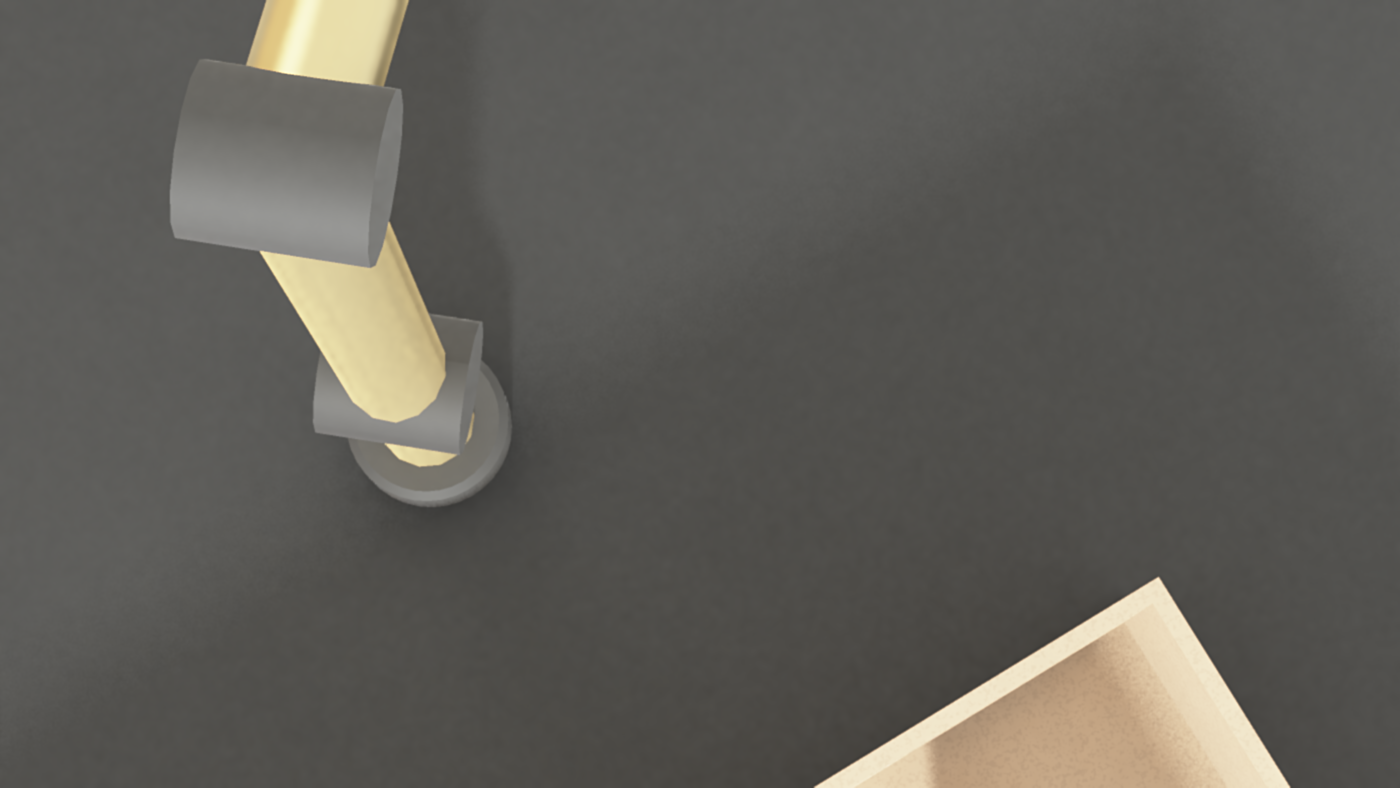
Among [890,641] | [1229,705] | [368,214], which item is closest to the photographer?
[368,214]

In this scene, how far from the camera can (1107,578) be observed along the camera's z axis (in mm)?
1723

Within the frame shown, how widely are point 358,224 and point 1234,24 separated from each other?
0.734 metres

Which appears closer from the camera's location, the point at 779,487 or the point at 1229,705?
the point at 1229,705

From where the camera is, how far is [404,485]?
5.566 ft

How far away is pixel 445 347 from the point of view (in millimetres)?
1535

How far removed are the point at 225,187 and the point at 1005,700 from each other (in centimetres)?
68.3

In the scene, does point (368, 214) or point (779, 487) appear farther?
point (779, 487)

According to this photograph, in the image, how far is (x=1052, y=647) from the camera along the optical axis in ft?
5.247

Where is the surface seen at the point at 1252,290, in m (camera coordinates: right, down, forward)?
(0.260, -0.049, 1.741)

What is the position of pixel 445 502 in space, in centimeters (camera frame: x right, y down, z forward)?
(-11.8, 5.0, 171.3)

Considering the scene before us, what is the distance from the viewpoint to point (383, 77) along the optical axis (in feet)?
3.836

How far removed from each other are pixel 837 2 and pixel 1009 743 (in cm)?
36.1

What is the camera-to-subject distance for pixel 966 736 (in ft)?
5.614

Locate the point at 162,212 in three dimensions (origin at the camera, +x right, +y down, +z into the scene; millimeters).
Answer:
(-255, -86, 1750)

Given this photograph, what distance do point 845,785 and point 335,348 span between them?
352 mm

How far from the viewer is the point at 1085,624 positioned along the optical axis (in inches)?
63.01

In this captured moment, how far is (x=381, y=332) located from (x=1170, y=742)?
52.6 centimetres

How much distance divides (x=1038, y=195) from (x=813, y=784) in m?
0.297

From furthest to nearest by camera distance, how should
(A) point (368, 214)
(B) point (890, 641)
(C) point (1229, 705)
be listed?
(B) point (890, 641) > (C) point (1229, 705) > (A) point (368, 214)

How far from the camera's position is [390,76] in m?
1.757

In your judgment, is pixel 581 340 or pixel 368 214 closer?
pixel 368 214

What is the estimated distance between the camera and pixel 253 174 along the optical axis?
112.6cm
